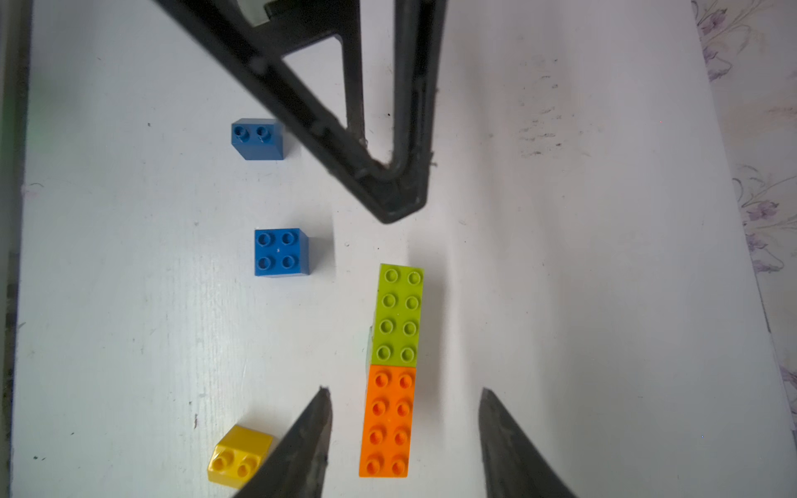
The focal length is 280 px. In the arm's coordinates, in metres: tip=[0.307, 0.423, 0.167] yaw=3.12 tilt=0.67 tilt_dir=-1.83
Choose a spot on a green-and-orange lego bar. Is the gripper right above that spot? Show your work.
Green-and-orange lego bar: at (396, 327)
Spot straight below the gripper: (373, 355)
Offset right in the image ≈ 0.016 m
Offset up in the image ≈ 0.017 m
Image right, in the arm's axes = (cos(yaw), sin(yaw)) = (cos(3.12), sin(3.12)) = (-1.000, 0.022)
Image up, in the arm's axes = (-sin(yaw), cos(yaw)) = (-0.022, -1.000)
Move = offset right · image right + offset up · image up = 0.016 · (-1.000, 0.022) + 0.017 · (-0.022, -1.000) = (-0.016, -0.017) m
New position = tip + move = (0.307, 0.423) + (-0.016, -0.017) = (0.291, 0.406) m
Length of the move = √((-0.016)² + (-0.017)²) = 0.023 m
Lined up (within 0.02 m)? 0.023 ≥ 0.02, so no
